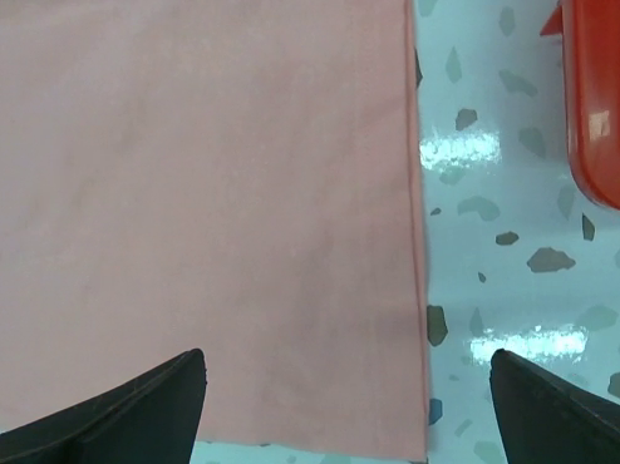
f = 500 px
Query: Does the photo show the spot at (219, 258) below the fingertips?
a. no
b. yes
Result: a
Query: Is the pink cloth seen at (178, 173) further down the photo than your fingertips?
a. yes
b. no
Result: b
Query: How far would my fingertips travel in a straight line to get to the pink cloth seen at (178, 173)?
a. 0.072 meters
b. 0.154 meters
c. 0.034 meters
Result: b
